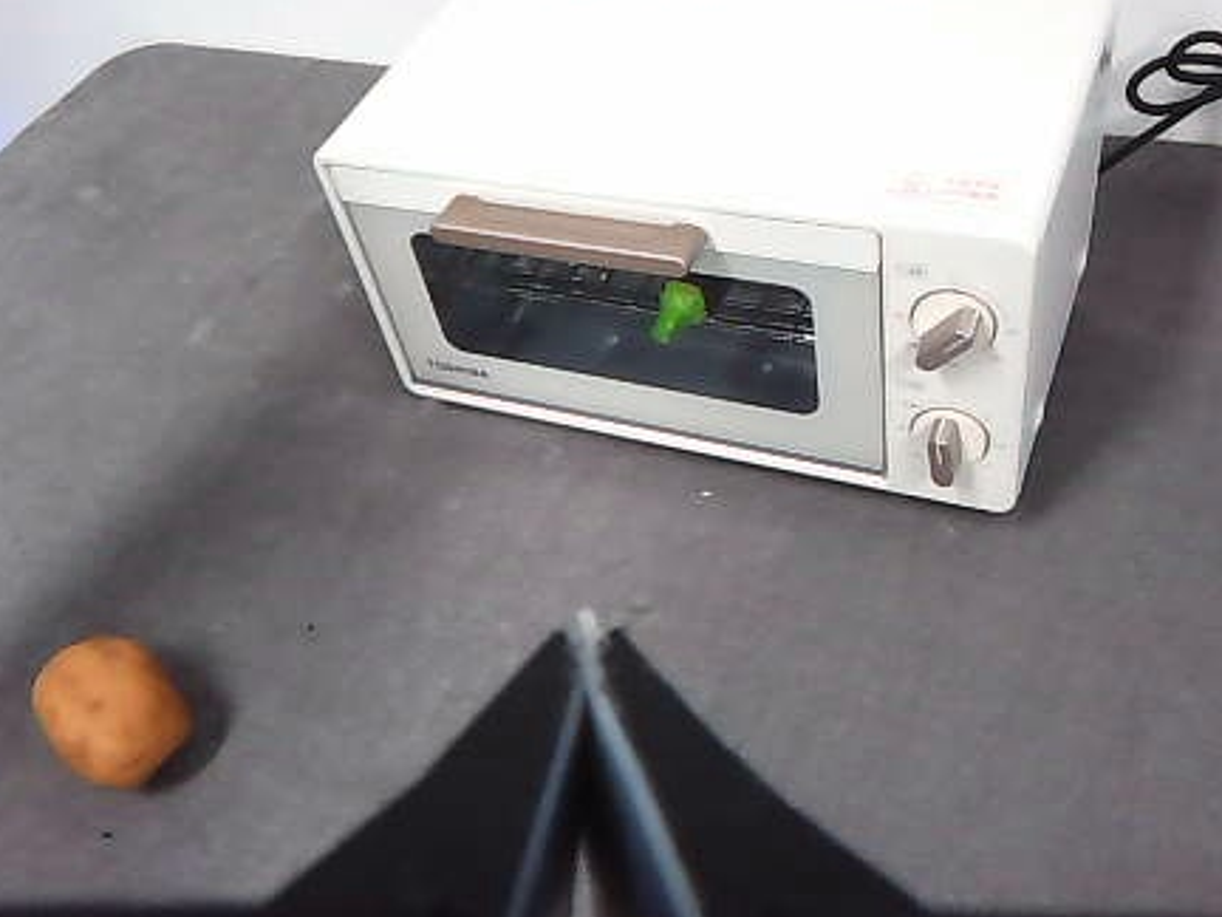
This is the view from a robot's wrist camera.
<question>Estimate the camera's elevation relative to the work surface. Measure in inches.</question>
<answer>22.0</answer>
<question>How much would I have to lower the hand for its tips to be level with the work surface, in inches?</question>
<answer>17.5</answer>
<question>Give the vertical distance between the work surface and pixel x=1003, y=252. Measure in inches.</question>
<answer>7.7</answer>
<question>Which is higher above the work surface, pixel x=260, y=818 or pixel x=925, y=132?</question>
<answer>pixel x=925, y=132</answer>
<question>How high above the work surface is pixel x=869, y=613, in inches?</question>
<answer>0.0</answer>
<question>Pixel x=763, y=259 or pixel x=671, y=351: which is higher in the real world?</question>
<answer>pixel x=763, y=259</answer>
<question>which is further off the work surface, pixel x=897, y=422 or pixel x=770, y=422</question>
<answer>pixel x=897, y=422</answer>
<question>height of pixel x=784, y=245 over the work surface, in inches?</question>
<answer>7.2</answer>
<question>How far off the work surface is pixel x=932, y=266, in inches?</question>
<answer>7.2</answer>
